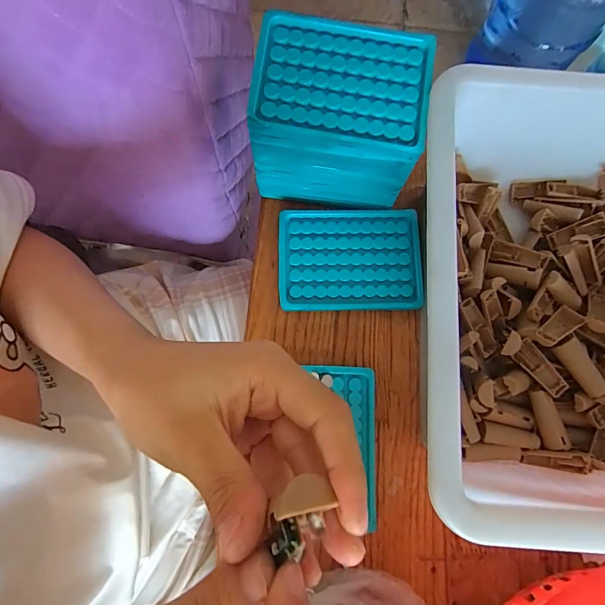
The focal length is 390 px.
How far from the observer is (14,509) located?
0.225m

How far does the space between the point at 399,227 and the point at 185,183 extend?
203 mm

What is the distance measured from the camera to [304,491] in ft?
0.395

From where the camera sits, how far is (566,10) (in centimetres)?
73.3

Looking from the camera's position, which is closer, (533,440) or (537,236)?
(533,440)

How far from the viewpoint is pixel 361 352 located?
0.369 meters

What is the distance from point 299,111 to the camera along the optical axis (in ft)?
0.938

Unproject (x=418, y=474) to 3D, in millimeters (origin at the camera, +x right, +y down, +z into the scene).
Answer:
(103, 152, 343)

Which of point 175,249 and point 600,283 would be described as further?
point 175,249

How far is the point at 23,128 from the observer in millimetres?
298

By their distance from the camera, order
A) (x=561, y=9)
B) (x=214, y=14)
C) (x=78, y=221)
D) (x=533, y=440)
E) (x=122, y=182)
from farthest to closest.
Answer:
1. (x=561, y=9)
2. (x=78, y=221)
3. (x=122, y=182)
4. (x=533, y=440)
5. (x=214, y=14)

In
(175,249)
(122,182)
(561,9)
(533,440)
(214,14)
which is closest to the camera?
(214,14)

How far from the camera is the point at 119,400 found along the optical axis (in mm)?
158

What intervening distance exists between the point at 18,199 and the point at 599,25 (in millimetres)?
1020

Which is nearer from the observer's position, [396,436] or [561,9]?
[396,436]

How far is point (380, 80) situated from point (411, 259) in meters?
0.154

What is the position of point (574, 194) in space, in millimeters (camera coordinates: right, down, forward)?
(254, -100, 362)

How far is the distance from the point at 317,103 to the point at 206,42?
0.090 meters

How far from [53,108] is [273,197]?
189mm

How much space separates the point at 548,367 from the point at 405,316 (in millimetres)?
123

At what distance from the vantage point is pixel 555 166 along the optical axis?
14.32 inches

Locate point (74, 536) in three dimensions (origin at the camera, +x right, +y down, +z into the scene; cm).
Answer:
(-15.2, 15.6, 25.9)

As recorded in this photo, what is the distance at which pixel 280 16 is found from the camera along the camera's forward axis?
0.292m
